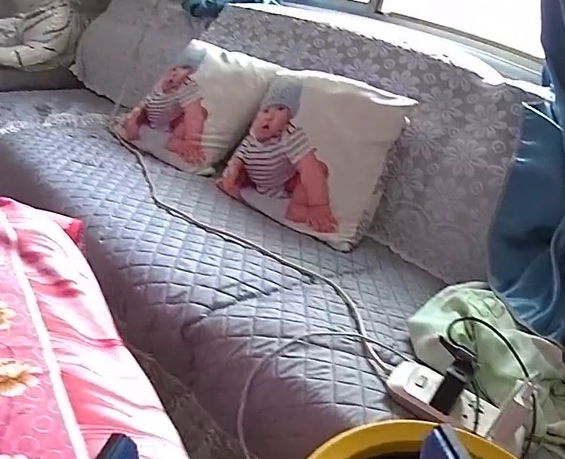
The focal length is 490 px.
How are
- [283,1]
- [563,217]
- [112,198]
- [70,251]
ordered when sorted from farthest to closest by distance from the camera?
[283,1]
[112,198]
[563,217]
[70,251]

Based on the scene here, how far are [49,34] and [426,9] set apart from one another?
1.56 metres

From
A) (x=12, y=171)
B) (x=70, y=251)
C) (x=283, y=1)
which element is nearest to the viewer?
(x=70, y=251)

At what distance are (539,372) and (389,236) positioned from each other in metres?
0.55

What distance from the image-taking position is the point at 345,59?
49.77 inches

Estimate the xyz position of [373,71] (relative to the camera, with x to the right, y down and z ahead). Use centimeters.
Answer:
(23.4, -42.1, 121.0)

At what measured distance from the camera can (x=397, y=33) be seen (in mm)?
1316

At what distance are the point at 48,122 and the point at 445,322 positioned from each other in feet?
4.19

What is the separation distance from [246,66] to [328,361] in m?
0.94

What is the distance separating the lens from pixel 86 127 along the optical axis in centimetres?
138.5

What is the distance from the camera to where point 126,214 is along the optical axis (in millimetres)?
873

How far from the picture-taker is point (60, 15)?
188.2 centimetres

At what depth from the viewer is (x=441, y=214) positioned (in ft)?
3.40

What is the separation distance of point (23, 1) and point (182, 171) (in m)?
1.30

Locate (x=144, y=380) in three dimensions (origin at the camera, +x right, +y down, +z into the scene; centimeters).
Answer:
(-11.9, 12.7, 38.9)

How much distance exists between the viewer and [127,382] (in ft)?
1.21

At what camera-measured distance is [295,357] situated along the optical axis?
606 mm

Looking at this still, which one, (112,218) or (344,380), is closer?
(344,380)

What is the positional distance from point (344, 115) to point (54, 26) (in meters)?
1.57

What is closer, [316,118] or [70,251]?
[70,251]

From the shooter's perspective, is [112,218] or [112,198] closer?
[112,218]

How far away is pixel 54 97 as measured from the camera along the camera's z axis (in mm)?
1737

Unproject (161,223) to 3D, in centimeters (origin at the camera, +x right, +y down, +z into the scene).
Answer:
(-22.2, -1.4, 87.7)
